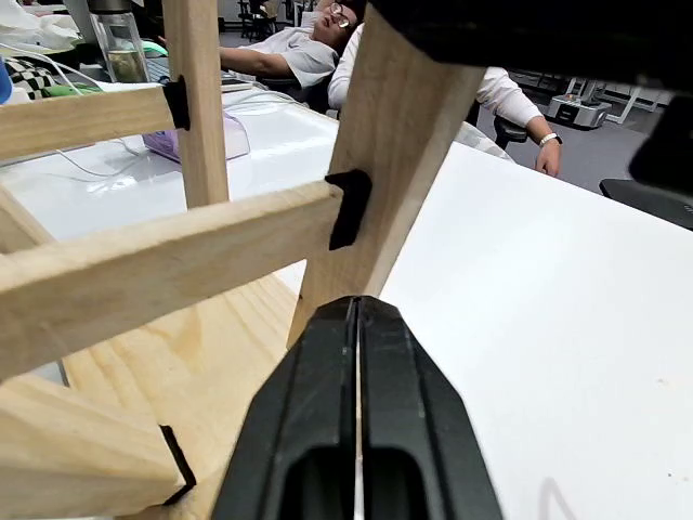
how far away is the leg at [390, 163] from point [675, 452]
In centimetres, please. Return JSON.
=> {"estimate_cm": 24}
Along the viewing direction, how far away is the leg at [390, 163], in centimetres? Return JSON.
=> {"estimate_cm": 10}
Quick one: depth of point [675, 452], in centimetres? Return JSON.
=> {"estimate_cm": 19}
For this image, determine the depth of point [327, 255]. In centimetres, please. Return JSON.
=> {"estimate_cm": 13}
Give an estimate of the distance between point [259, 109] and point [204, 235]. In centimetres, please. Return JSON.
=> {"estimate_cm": 75}
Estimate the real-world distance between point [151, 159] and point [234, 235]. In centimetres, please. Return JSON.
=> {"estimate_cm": 52}
